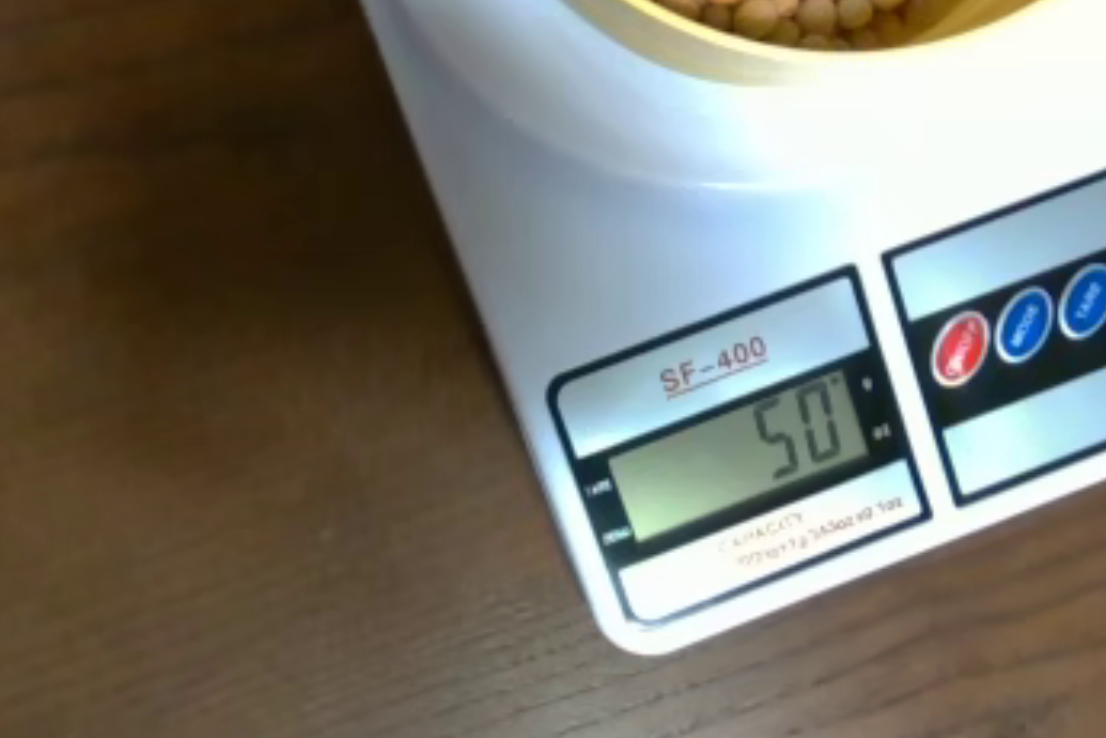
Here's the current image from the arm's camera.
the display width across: 0.02 m
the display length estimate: 0.05 m
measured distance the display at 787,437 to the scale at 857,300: 0.03 m
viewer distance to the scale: 0.21 m
